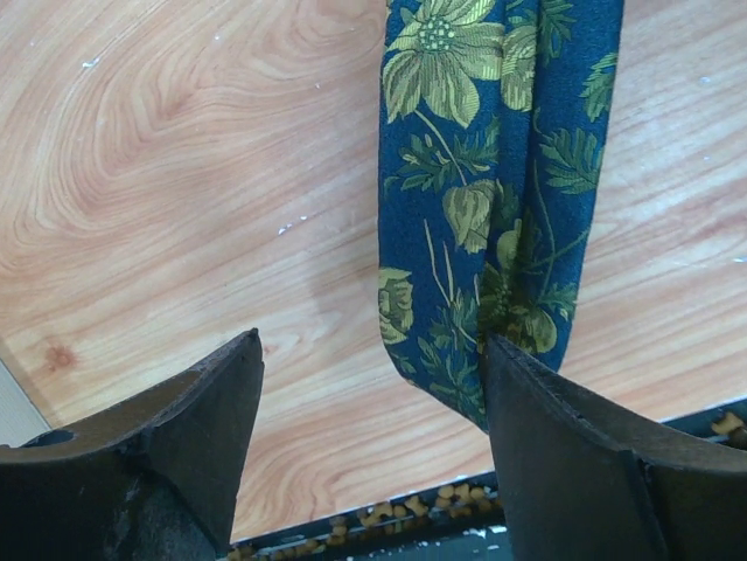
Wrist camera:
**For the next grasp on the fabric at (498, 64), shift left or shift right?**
right

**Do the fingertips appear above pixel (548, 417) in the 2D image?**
yes

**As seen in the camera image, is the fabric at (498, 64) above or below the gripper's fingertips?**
above

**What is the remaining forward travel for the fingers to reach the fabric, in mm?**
about 38 mm

